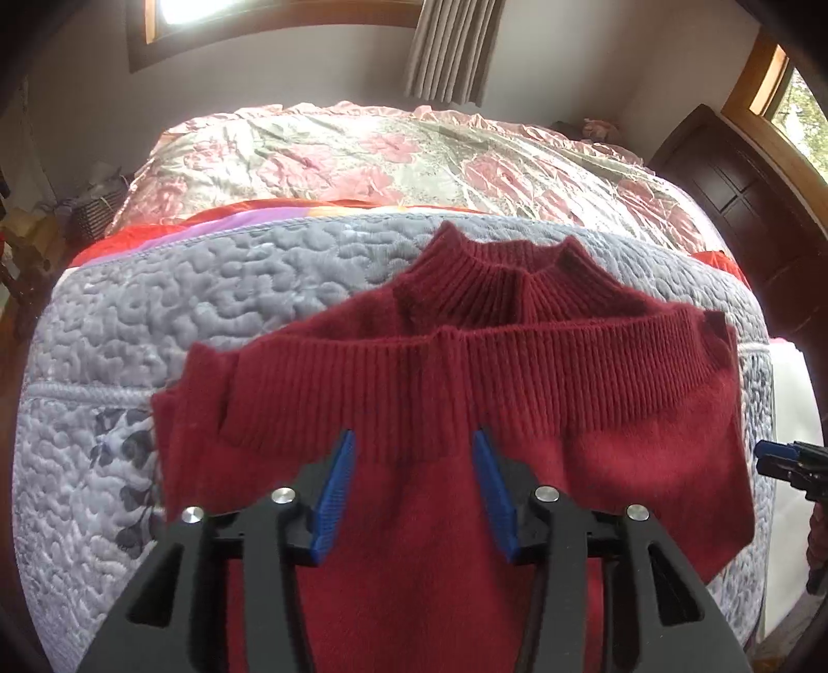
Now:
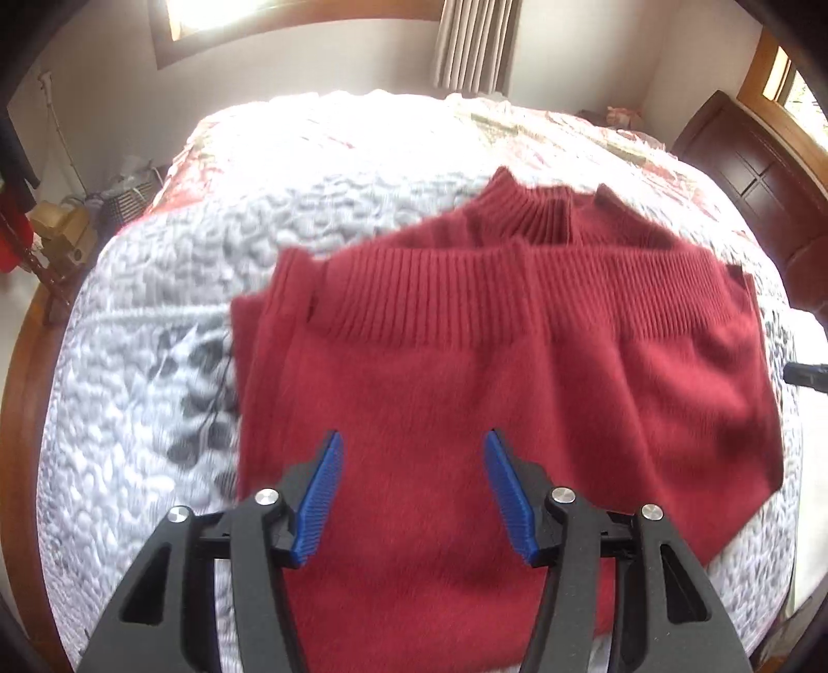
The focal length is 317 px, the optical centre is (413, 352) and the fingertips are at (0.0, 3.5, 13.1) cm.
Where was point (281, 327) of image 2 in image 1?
[190, 443]
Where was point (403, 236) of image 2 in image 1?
[321, 322]
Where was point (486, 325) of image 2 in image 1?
[406, 436]
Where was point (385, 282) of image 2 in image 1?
[297, 384]
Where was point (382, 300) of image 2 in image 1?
[294, 406]
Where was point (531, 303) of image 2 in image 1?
[458, 408]
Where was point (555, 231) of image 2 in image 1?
[502, 305]
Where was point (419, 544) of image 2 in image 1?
[346, 655]
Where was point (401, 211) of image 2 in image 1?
[325, 283]
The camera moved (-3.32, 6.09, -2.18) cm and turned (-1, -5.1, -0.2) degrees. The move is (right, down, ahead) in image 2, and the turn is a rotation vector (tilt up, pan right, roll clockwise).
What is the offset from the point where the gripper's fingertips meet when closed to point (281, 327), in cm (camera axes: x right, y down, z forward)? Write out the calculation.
Same point in image 1: (190, 443)
Lens distortion: too large to triangulate
Depth ≈ 17.6 cm
Right of the camera ≈ -7.8 cm
Down from the camera ≈ -1.4 cm
From the fingertips = (right, down, depth) − fingertips = (-7.8, -1.4, 17.6) − (0.0, 3.5, 13.1) = (-7.8, -4.9, 4.5) cm
Is that point where the fingertips would close? no
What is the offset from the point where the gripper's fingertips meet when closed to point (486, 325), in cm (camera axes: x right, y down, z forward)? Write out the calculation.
Same point in image 1: (406, 436)
Lens distortion: small
Corrected for the turn = (406, 436) rotated by (1, 5.1, 0.2) degrees = (434, 430)
Shift in y = 430 − 325 = 105 px
Pixels from centre = 430 − 352 = 78 px
Depth = (focal length × move down − pixels from centre × move ahead) / shift = (317 × 6.09 − 78 × (-2.18)) / 105 = (1930.53 − (-170.04)) / 105 = 2100.57 / 105 = 20.0 cm
Right of the camera = (x − centre x) × depth / focal length = (486 − 413) × 20.0 / 317 = 4.6 cm
Down from the camera = (y − centre y) × depth / focal length = (325 − 352) × 20.0 / 317 = -1.7 cm
From the fingertips = (right, down, depth) − fingertips = (4.6, -1.7, 20.0) − (0.0, 3.5, 13.1) = (4.6, -5.2, 6.9) cm
Is that point where the fingertips would close? no
